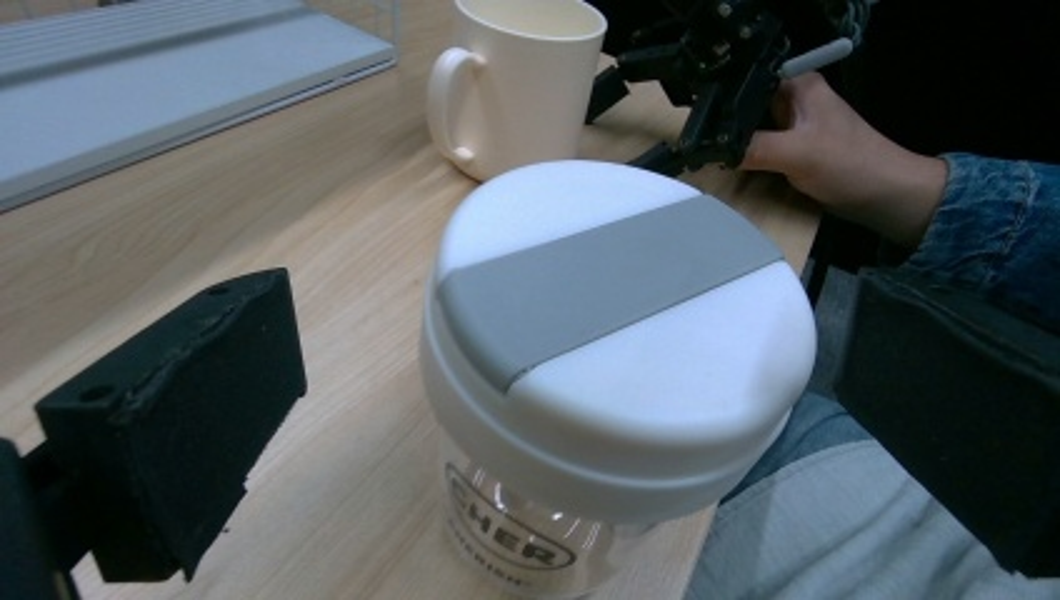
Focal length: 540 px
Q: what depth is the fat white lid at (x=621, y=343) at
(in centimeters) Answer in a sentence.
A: From the viewpoint of this photo, the fat white lid at (x=621, y=343) is 9.7 centimeters away.
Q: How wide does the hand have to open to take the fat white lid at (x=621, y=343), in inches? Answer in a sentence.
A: The fat white lid at (x=621, y=343) has a width of 2.8 inches.
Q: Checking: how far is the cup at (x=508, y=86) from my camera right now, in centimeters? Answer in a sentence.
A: From the lens, the cup at (x=508, y=86) is about 27.1 centimeters away.
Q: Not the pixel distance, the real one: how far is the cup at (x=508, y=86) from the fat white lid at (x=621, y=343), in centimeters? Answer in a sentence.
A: The vector from the cup at (x=508, y=86) to the fat white lid at (x=621, y=343) has a length of 21.0 centimeters.
